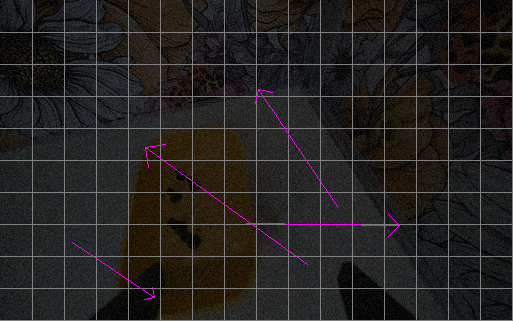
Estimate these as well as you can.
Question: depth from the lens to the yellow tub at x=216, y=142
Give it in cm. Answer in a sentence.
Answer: The camera is 33.0 centimetres from the yellow tub at x=216, y=142.

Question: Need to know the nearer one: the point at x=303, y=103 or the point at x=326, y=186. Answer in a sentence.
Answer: The point at x=326, y=186 is closer to the camera.

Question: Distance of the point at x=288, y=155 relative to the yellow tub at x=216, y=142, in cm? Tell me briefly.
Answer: Approximately 14.1 centimetres.

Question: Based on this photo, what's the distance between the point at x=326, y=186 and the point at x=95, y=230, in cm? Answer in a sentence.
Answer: It comes to 39.4 centimetres.

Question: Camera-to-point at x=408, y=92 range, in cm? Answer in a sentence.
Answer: The point at x=408, y=92 sits about 28.1 centimetres away.

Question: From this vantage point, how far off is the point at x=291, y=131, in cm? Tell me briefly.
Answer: Approximately 38.5 centimetres.

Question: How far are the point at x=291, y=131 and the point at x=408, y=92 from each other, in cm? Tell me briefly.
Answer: Approximately 19.4 centimetres.

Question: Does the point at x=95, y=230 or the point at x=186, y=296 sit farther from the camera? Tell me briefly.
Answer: the point at x=95, y=230

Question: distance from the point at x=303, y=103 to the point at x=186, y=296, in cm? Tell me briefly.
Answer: Roughly 41.7 centimetres in a straight line.

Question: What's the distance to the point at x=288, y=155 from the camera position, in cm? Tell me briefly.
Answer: 35.6 centimetres from the camera.

